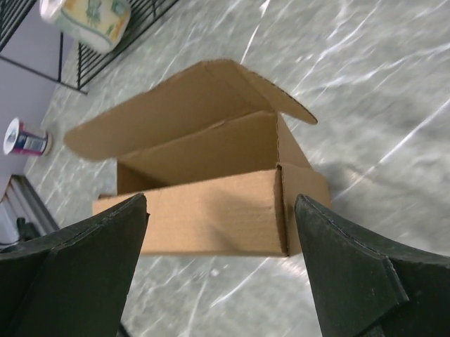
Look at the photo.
Robot, is the cardboard box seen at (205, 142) under 0.06 m from your finger tips? True or false? -> false
